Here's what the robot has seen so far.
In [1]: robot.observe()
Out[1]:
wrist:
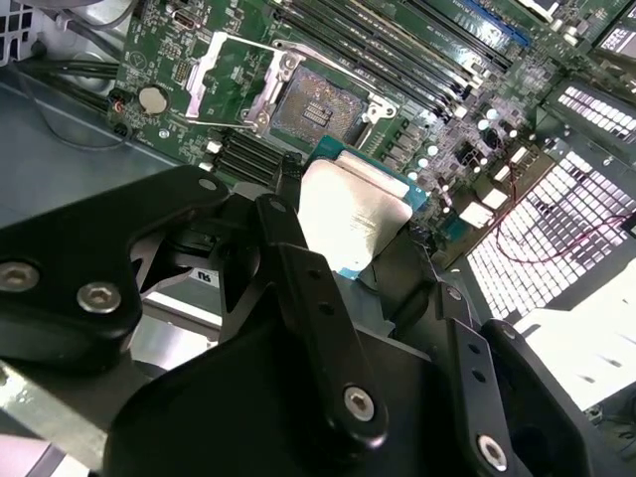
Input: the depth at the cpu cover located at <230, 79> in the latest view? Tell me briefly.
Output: Looks like 28.8 centimetres.
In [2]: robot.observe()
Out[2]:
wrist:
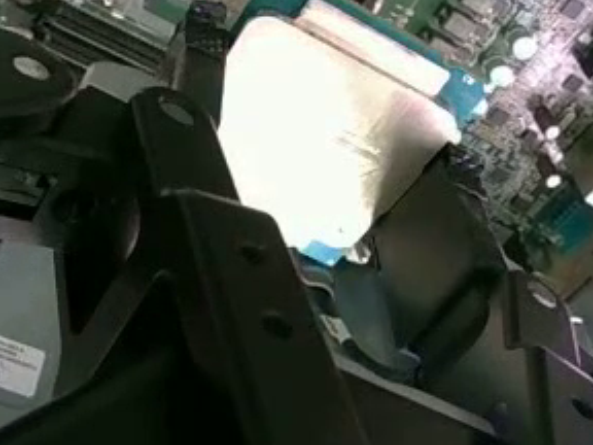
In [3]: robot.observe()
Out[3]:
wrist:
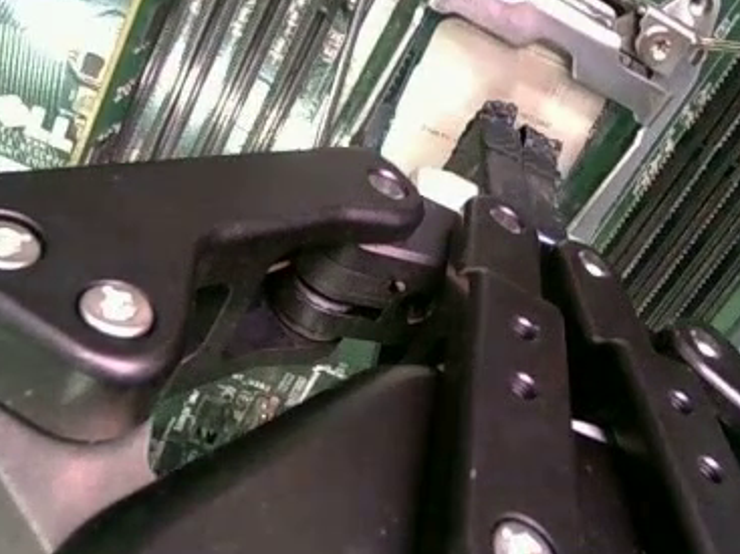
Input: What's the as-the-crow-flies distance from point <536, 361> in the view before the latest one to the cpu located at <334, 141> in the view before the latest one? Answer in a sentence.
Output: They're about 6.0 centimetres apart.
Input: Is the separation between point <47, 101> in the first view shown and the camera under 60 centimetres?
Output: yes
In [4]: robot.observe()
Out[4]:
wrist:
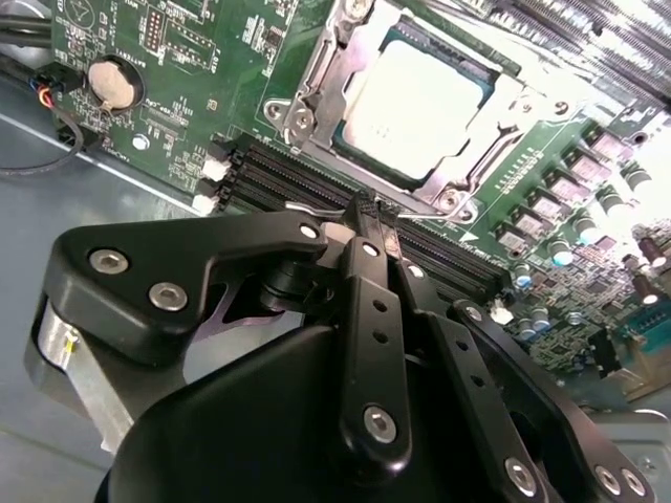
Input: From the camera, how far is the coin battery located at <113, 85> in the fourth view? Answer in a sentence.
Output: It's roughly 17.2 centimetres from the lens.
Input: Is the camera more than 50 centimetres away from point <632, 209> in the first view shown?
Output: no
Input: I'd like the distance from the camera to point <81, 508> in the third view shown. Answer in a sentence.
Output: That's 6.7 centimetres.
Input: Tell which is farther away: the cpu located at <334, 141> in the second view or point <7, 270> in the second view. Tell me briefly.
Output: point <7, 270> in the second view
